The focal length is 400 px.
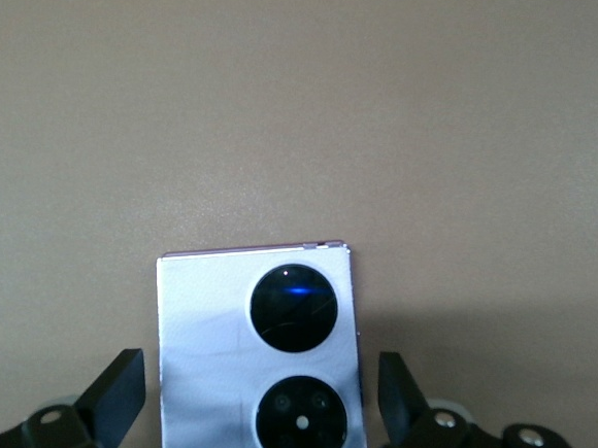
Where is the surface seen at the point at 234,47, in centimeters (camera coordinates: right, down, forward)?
(-3.0, -8.1, 18.1)

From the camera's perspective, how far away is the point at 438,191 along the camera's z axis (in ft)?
0.551

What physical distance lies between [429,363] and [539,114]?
0.115 metres

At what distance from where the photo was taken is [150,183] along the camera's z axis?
173 millimetres

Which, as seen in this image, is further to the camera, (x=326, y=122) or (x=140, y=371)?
(x=326, y=122)

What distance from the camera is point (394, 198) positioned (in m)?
0.168

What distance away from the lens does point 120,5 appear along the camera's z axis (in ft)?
0.611

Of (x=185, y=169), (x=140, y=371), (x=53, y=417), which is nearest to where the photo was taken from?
(x=53, y=417)

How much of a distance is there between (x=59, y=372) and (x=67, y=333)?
0.053 ft

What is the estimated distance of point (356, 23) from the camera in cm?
18.0

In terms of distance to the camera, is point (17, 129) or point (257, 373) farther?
point (17, 129)

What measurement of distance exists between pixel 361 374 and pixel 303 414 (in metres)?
0.025

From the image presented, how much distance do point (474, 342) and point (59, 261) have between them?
17.7 centimetres

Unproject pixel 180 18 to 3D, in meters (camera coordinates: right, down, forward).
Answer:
(-0.056, -0.097, 0.184)

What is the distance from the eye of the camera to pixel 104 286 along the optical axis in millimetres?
168

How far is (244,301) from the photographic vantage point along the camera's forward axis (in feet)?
0.495

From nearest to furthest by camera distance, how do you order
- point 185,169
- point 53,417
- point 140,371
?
point 53,417, point 140,371, point 185,169

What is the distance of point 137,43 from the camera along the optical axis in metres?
0.183

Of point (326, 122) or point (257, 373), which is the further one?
point (326, 122)

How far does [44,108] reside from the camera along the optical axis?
180mm

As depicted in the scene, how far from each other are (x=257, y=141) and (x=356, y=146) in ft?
0.141

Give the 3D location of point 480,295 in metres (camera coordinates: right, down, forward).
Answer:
(0.073, 0.029, 0.162)

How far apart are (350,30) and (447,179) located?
0.081 m
